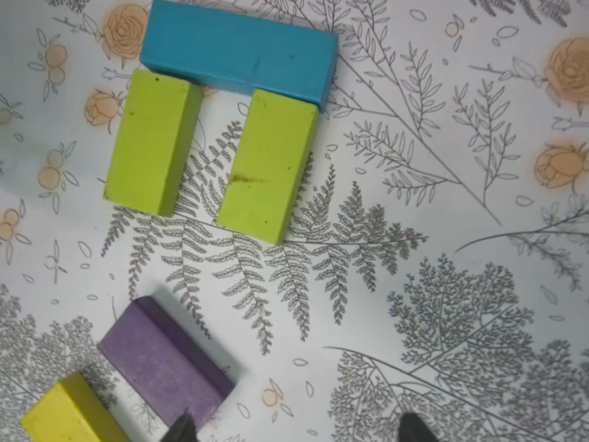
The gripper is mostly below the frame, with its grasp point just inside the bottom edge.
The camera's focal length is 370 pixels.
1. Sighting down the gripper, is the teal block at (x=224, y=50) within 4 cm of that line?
no
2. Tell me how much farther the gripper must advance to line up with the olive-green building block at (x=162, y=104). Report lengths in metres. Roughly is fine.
0.11
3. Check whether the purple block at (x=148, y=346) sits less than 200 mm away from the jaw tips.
yes
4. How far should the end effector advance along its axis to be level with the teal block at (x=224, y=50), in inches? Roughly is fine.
5
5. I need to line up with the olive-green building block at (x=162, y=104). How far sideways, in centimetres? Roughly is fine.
6 to the left
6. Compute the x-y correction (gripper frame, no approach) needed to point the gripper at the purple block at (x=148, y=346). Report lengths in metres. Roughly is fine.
0.07 to the left and 0.03 down
